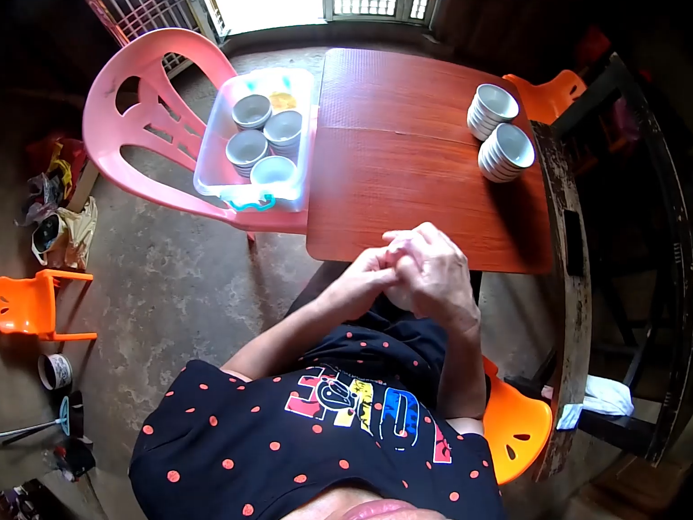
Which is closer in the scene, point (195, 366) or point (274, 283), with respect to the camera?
point (195, 366)

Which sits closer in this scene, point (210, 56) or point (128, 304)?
point (210, 56)

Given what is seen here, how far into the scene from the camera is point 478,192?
1.793 ft

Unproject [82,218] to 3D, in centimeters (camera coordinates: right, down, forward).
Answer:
(-141.7, -22.0, 97.2)

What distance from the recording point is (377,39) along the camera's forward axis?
119.5 cm

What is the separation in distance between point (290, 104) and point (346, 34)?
1.018m

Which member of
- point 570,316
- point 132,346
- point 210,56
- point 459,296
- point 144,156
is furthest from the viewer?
point 144,156

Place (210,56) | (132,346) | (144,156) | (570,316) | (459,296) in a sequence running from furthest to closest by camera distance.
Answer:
(144,156)
(132,346)
(570,316)
(210,56)
(459,296)

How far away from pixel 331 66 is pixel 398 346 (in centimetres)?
66.5

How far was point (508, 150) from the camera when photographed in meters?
0.446

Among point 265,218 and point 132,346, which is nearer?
point 265,218

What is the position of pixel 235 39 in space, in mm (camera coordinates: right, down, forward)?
(-614, -1286, 1136)

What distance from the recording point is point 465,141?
57.3 cm

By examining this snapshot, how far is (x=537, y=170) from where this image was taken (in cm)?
56.1

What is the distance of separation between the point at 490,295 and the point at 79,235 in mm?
2113

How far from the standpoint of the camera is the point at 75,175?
90.3cm

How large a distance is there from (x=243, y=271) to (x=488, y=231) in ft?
2.974

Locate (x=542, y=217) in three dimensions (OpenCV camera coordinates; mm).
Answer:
(487, -101, 554)

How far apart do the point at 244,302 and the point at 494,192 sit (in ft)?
3.131

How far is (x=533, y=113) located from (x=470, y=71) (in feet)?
1.983

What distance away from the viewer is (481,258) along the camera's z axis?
53.1 centimetres

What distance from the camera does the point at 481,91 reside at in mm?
452

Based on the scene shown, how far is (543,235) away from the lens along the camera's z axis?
21.77 inches
